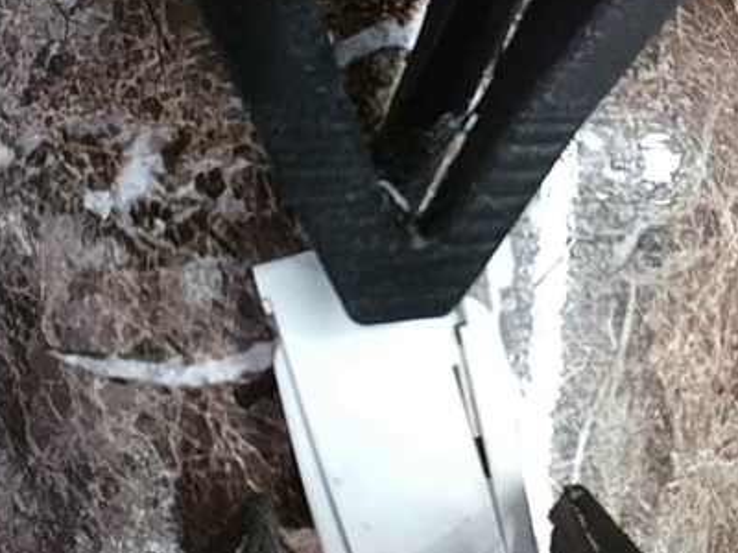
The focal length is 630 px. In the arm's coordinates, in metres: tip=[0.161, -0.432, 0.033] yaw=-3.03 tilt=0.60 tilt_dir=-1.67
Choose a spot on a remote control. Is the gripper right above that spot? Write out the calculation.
Remote control: at (384, 461)
Where the gripper would land: (418, 520)
Error right in the image ≈ -0.006 m
Error up in the image ≈ 0.012 m
Image right, in the arm's axes = (cos(yaw), sin(yaw)) = (cos(-3.03), sin(-3.03)) = (-0.994, -0.111)
Image up, in the arm's axes = (-sin(yaw), cos(yaw)) = (0.111, -0.994)
Move = error right × image right + error up × image up = -0.006 × (-0.994, -0.111) + 0.012 × (0.111, -0.994) = (0.007, -0.011) m
New position = tip + move = (0.161, -0.432) + (0.007, -0.011) = (0.168, -0.443) m
Length of the move = √(0.007² + (-0.011)²) = 0.013 m
Lined up (within 0.02 m)? 0.013 < 0.02, so yes
